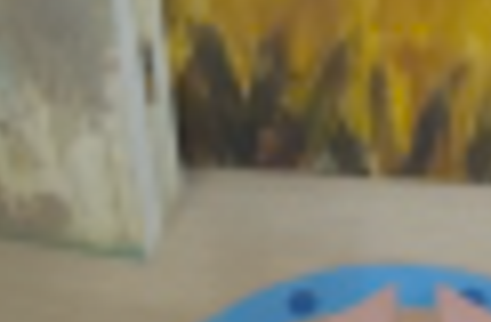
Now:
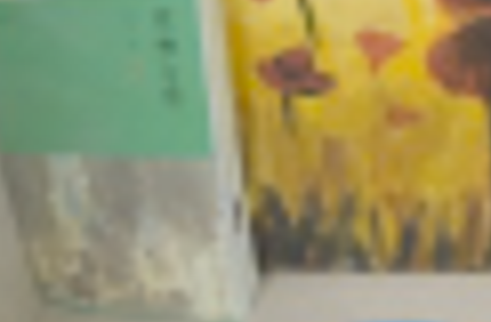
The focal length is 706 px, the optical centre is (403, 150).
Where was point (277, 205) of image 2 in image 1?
[217, 57]
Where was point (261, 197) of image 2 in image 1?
[191, 41]
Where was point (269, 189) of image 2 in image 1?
[205, 28]
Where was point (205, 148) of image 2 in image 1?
out of view
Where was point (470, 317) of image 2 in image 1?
out of view
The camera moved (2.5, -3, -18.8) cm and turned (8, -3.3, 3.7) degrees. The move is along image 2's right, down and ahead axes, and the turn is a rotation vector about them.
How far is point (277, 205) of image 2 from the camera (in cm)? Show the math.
Same point in image 1: (217, 57)
Lens distortion: too large to triangulate
Depth ≈ 47.6 cm
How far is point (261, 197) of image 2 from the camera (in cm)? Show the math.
Same point in image 1: (191, 41)
Lens distortion: too large to triangulate
Depth ≈ 47.4 cm
